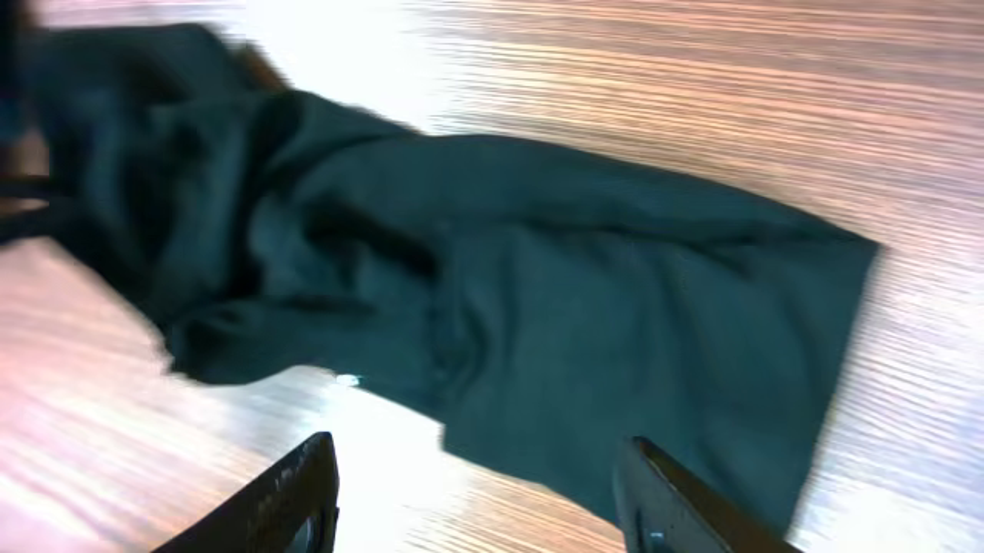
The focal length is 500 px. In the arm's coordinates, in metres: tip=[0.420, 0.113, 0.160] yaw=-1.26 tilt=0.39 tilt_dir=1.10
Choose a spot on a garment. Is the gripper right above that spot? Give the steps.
Garment: pixel (572, 297)
Spot straight below the gripper: (577, 300)
Error right in the picture ≈ -0.003 m
Error up in the picture ≈ 0.002 m
Picture right, in the arm's axes = (cos(yaw), sin(yaw)) = (cos(-1.26), sin(-1.26)) = (0.306, -0.952)
Picture up, in the arm's axes = (-sin(yaw), cos(yaw)) = (0.952, 0.306)
Move = error right × picture right + error up × picture up = -0.003 × (0.306, -0.952) + 0.002 × (0.952, 0.306) = (0.001, 0.003) m
Target = tip + move = (0.420, 0.113) + (0.001, 0.003) = (0.421, 0.116) m
Distance to move = √(0.001² + 0.003²) = 0.003 m
Lined up (within 0.02 m)? 0.003 < 0.02, so yes
